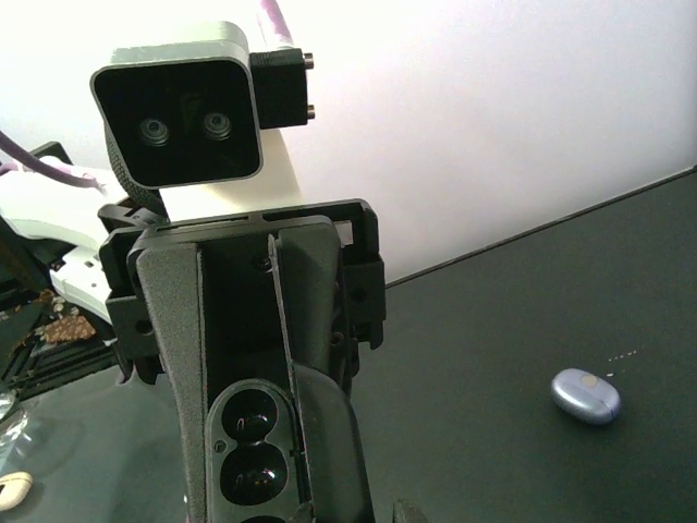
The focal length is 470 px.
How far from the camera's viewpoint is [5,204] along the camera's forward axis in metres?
0.386

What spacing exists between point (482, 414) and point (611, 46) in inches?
21.84

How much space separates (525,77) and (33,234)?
0.639m

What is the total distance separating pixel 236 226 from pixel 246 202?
0.57 inches

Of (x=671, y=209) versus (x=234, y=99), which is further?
(x=671, y=209)

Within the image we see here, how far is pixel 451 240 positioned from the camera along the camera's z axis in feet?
2.589

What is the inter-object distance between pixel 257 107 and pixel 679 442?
1.518 feet

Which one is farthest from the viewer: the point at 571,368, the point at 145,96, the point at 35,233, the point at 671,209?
the point at 671,209

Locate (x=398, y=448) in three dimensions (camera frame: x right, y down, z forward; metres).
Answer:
(0.052, 0.195, 0.491)

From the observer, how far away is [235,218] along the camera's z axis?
174 mm

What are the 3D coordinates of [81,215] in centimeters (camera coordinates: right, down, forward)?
(-20.7, -3.6, 36.1)

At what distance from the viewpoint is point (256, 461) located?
0.115 m

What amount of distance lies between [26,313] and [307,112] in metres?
1.213

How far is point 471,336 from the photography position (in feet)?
1.925

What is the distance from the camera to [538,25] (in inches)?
25.27

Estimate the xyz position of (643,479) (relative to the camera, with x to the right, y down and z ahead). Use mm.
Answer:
(248, 184, 395)

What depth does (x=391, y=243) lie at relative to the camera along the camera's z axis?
0.772 metres

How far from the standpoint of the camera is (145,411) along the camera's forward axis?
656 mm

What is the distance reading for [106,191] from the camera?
359 mm

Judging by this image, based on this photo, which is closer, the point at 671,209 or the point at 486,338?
the point at 486,338

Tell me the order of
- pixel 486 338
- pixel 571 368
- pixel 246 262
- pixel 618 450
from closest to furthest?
pixel 246 262 → pixel 618 450 → pixel 571 368 → pixel 486 338

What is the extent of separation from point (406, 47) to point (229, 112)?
0.561 meters
